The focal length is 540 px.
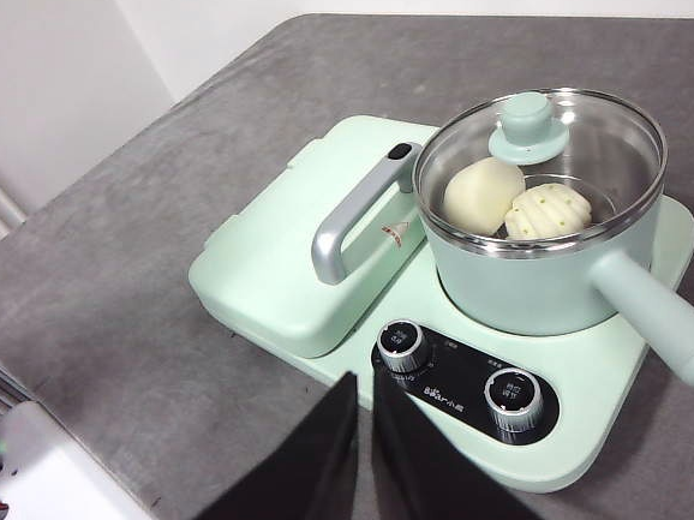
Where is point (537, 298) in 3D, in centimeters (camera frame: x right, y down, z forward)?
(11.8, 2.4, 33.2)

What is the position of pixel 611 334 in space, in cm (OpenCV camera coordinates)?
(17.2, 4.8, 34.8)

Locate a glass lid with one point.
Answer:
(544, 166)

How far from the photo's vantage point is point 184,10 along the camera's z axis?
4.348 ft

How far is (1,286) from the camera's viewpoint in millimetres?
721

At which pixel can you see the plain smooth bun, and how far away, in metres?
(484, 193), 0.380 metres

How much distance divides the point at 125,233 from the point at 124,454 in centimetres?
33.0

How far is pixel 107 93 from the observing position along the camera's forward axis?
1.51m

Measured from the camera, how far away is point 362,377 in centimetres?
38.6

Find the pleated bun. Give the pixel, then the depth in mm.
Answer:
(548, 210), 349 mm

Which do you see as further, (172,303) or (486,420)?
(172,303)

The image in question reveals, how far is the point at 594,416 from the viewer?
316 millimetres

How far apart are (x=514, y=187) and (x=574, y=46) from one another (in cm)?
41.4

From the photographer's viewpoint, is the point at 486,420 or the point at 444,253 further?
the point at 444,253

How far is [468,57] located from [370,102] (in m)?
0.15

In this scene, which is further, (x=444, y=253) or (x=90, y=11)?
(x=90, y=11)

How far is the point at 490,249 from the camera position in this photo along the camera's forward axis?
317 millimetres

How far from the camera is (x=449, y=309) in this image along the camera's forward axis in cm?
40.1

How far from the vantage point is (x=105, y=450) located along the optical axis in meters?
0.49

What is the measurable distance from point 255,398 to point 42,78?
4.136 feet
